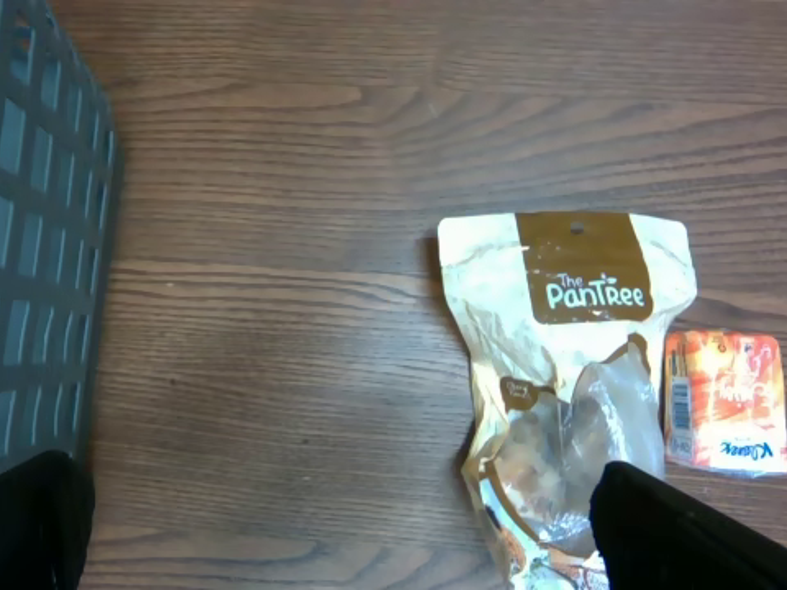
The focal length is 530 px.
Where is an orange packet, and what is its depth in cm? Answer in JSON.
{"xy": [722, 387], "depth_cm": 29.1}
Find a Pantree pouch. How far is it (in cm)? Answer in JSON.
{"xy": [569, 284], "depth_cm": 28.1}
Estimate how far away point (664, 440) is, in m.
0.305
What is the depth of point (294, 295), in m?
0.331
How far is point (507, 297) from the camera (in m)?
0.283
